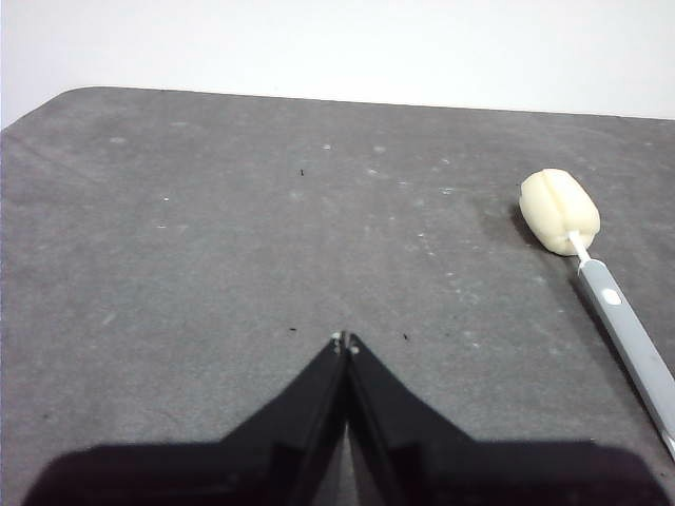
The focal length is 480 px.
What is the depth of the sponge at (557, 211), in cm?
39.8
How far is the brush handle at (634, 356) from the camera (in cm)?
28.2
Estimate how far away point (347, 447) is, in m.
0.236
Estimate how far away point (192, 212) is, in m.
0.416
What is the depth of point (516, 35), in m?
0.690
